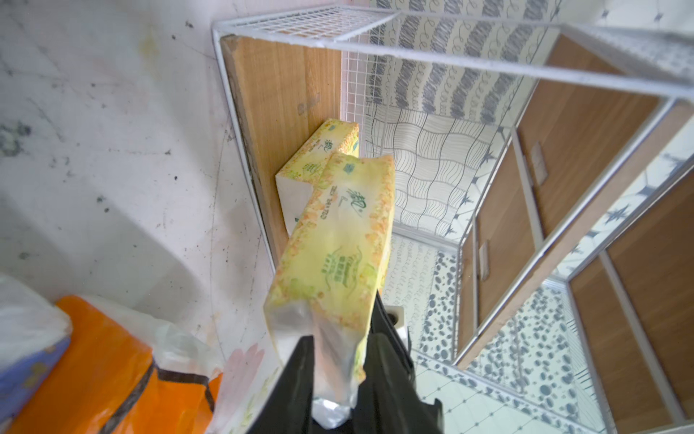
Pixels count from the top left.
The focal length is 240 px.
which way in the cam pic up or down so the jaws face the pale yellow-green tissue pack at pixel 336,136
up
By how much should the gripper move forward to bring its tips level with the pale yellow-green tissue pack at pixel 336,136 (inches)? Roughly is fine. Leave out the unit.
9
